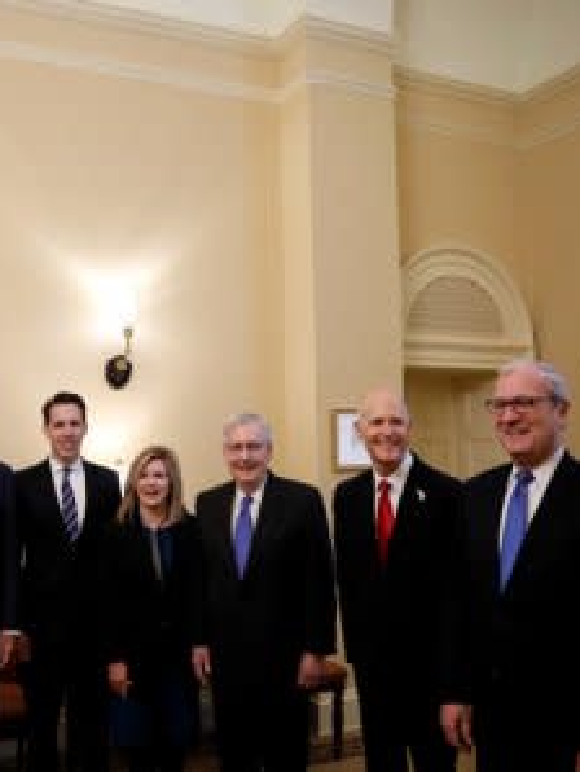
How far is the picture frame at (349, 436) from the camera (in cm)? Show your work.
Endpoints: (345, 408), (353, 471)
Real span ≈ 38.1 cm
Apparent span = sqrt((353 - 345)^2 + (471 - 408)^2) = 64 px
Focal length ≈ 770 px
Distance = focal length * real span / apparent span = 770 * 38.1 / 64 = 458.4 cm
